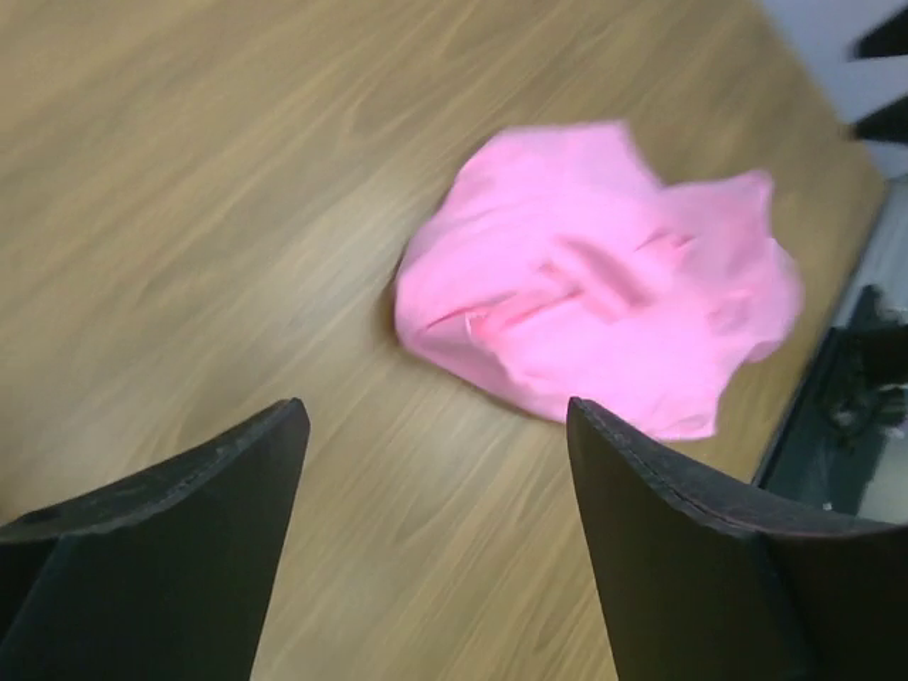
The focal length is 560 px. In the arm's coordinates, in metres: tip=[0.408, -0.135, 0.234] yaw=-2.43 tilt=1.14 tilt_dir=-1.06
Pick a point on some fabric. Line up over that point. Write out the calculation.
Fabric: pixel (565, 275)
Going straight down, the gripper lands at: (310, 441)
Offset right in the picture ≈ 0.190 m
Offset up in the picture ≈ 0.130 m
Picture right, in the arm's axes = (cos(yaw), sin(yaw)) = (cos(-2.43), sin(-2.43)) = (-0.757, -0.653)
Picture up, in the arm's axes = (-sin(yaw), cos(yaw)) = (0.653, -0.757)
Move = offset right × picture right + offset up × picture up = 0.190 × (-0.757, -0.653) + 0.130 × (0.653, -0.757) = (-0.059, -0.222) m
Goal = tip + move = (0.408, -0.135) + (-0.059, -0.222) = (0.349, -0.357) m
Distance to move = √((-0.059)² + (-0.222)²) = 0.230 m
Lined up already (within 0.02 m)? 0.230 ≥ 0.02, so no
